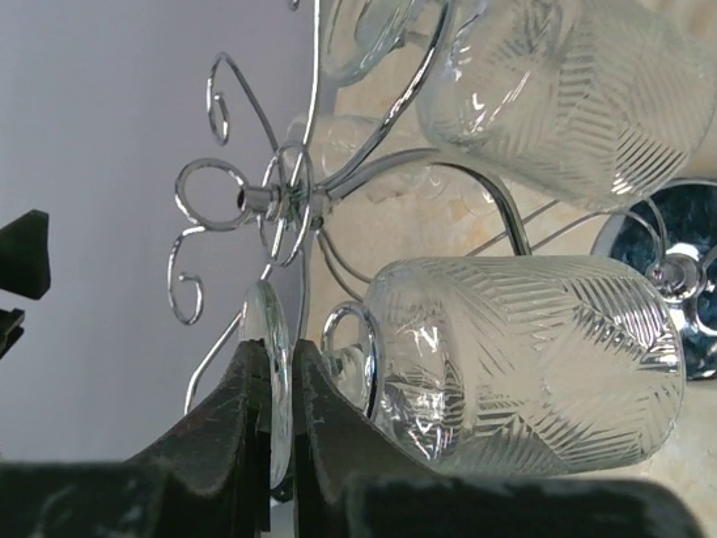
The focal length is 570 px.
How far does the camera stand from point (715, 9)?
1.411 ft

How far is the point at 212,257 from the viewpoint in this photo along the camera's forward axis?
2.905 feet

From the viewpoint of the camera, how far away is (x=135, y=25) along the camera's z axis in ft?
2.523

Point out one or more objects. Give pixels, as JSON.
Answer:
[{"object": "bowl", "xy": [527, 355]}]

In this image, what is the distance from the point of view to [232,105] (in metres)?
0.864

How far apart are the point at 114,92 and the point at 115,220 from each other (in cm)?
18.3

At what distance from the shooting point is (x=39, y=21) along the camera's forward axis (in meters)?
0.705

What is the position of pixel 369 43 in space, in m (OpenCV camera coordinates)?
(0.003, -0.066, 0.166)

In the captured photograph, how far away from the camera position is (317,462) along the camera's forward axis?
7.1 cm

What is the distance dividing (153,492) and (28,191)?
0.835 m

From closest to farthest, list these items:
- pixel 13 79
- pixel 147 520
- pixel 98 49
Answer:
1. pixel 147 520
2. pixel 13 79
3. pixel 98 49

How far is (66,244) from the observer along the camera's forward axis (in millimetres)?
766

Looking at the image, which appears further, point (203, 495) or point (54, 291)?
point (54, 291)

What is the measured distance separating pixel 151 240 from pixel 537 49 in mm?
756

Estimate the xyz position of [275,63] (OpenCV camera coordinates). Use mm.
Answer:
(-134, -327, 890)

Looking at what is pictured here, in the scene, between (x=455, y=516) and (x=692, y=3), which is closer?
(x=455, y=516)

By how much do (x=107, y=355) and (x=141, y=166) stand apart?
28.9cm

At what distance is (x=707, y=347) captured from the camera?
15.50 inches
